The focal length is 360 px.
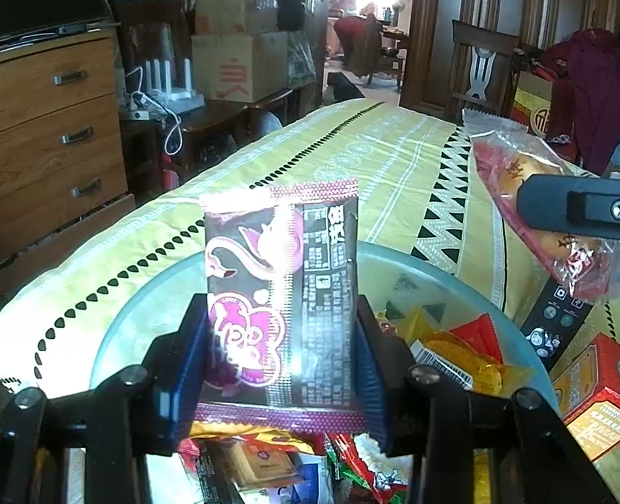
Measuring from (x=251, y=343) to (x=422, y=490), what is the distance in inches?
2.49

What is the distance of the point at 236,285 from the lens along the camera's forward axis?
0.350 feet

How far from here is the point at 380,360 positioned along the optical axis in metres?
0.088

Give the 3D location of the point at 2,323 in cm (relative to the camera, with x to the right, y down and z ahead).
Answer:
(-39.8, 10.7, 34.2)

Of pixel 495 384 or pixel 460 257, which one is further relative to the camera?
pixel 460 257

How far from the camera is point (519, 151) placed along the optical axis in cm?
10.9

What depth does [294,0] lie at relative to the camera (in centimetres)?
171.6

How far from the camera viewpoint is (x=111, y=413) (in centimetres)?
6.1

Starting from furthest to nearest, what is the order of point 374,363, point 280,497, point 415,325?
point 415,325, point 280,497, point 374,363

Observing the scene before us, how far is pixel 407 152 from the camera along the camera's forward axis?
90.5 cm

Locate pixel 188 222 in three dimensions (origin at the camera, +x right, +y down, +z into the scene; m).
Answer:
(-0.187, -0.044, 0.537)

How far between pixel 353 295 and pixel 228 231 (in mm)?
45

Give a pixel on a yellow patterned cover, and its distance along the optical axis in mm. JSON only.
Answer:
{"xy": [386, 150], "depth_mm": 888}

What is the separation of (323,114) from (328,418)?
1.071 m

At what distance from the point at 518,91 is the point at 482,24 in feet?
1.661

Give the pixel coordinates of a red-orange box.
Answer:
[599, 386]

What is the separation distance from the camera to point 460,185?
79.8 cm

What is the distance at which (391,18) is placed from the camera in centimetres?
368.6

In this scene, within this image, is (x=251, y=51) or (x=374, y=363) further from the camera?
(x=251, y=51)

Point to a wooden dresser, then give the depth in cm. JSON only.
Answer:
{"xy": [2, 150], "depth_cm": 65.0}

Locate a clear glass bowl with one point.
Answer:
(138, 315)
